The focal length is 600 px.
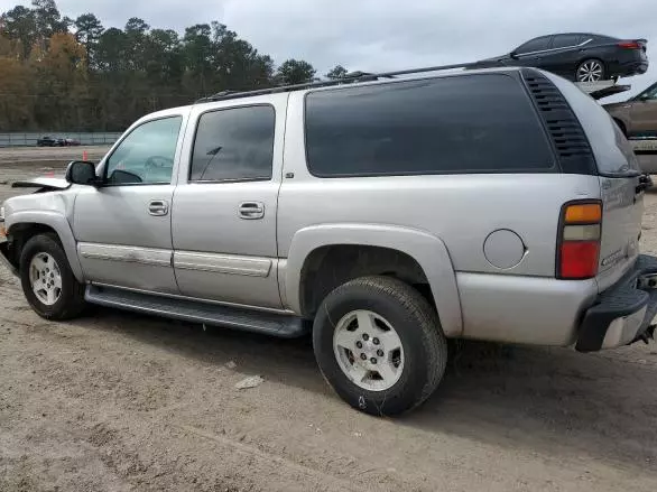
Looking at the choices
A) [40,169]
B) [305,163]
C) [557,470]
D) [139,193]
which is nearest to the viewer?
[557,470]

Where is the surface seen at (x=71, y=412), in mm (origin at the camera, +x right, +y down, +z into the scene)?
(-1508, 979, 3573)

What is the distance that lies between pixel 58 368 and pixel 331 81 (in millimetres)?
2728

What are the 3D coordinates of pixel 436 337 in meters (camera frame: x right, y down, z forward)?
(0.59, 0.50, 3.25)

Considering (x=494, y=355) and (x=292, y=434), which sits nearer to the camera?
(x=292, y=434)

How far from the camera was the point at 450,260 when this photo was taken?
3.09 meters

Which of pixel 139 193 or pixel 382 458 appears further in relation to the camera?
pixel 139 193

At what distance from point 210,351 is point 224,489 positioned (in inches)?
73.2

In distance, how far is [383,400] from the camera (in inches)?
132

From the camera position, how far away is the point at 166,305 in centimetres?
451

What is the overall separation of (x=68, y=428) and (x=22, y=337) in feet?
5.99

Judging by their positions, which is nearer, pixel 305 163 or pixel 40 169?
pixel 305 163

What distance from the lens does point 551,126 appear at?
9.73 ft

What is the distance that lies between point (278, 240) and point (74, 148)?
6068cm

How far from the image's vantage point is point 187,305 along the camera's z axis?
14.5ft

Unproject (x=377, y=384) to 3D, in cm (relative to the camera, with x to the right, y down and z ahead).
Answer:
(28, 79, 344)

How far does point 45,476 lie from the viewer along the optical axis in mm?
2933

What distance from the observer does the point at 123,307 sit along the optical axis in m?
4.66

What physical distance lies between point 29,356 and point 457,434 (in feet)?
10.3

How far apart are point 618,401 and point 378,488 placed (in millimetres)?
1720

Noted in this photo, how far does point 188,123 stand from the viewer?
4.39 m

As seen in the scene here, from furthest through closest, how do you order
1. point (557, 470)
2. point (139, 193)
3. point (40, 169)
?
1. point (40, 169)
2. point (139, 193)
3. point (557, 470)

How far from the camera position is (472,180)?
3.04 metres
